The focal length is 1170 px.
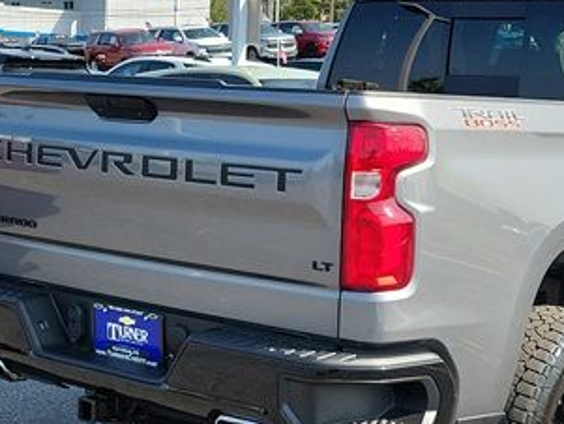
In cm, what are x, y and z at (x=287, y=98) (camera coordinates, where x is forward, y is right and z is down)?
(336, 2, -32)

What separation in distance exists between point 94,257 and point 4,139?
25.3 inches

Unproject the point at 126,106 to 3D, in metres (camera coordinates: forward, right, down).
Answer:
(3.80, -0.49, -0.34)

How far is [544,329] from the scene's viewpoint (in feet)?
12.3

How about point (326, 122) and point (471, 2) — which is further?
point (471, 2)

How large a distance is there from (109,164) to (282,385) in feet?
3.31

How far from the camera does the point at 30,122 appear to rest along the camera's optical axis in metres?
4.15

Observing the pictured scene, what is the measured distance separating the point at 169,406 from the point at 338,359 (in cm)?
66

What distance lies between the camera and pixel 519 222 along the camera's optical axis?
356 centimetres

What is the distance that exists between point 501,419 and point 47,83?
188 centimetres

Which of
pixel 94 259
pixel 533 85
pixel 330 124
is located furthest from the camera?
pixel 533 85

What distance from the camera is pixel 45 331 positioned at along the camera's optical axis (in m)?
4.00

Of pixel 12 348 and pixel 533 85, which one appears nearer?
pixel 12 348

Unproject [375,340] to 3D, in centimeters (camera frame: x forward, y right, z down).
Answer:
(326, 26, 36)

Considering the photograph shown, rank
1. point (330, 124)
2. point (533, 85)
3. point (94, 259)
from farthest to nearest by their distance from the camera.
point (533, 85), point (94, 259), point (330, 124)

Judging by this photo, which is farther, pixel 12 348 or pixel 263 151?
pixel 12 348

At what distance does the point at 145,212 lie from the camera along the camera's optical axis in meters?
3.76

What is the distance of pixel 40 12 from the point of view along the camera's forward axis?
80840mm

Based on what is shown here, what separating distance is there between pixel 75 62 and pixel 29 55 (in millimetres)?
690

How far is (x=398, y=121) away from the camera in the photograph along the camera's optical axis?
3.26m

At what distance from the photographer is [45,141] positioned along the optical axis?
161 inches

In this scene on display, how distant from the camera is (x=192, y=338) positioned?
138 inches

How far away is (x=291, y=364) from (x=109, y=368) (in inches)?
30.9
